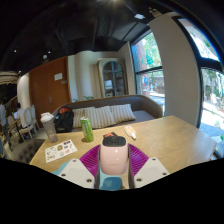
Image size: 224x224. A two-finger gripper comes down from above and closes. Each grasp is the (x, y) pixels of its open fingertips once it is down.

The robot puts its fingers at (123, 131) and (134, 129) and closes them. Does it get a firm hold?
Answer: Yes

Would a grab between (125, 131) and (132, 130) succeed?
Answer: No

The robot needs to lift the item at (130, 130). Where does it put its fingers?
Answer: [[124, 134], [136, 131]]

